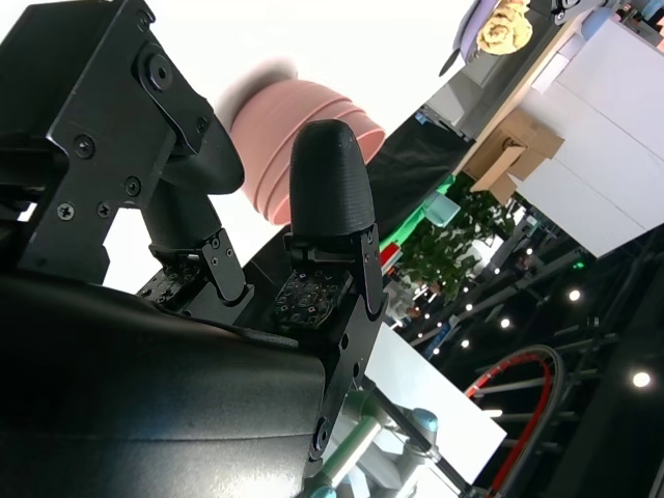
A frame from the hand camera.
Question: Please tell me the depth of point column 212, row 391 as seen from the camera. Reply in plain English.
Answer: From the viewpoint of this photo, point column 212, row 391 is 6.1 cm away.

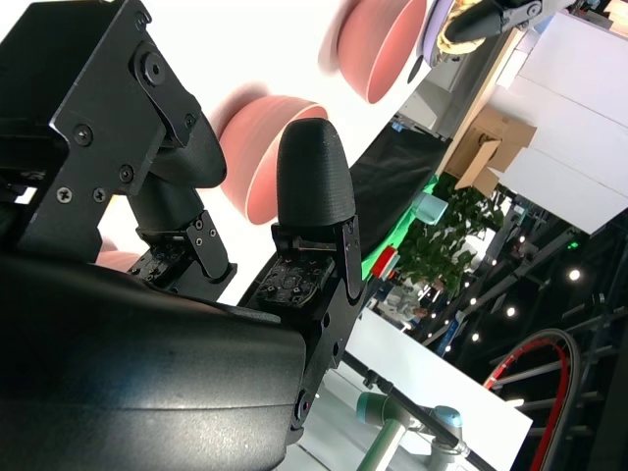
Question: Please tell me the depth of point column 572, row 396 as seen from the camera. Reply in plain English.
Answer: From the viewpoint of this photo, point column 572, row 396 is 340.0 cm away.

